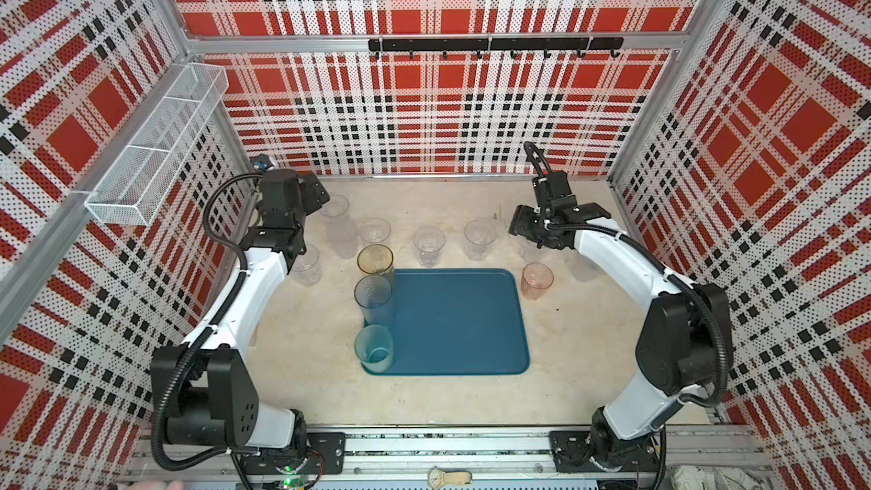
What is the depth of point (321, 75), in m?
1.00
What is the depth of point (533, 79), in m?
1.02
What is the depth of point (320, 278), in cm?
100.6
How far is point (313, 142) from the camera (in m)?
1.18
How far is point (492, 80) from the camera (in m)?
1.02
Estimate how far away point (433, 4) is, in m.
0.86
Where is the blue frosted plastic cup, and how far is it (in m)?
(373, 292), 0.893 m
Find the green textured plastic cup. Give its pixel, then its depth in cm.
(374, 346), 87.1 cm
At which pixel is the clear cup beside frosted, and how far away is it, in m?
(376, 230), 1.065 m
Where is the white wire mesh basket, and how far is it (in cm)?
(133, 190), 69.4 cm
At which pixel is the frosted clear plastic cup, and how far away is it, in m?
(342, 232), 0.992 m
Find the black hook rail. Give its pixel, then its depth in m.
(444, 45), 0.897 m
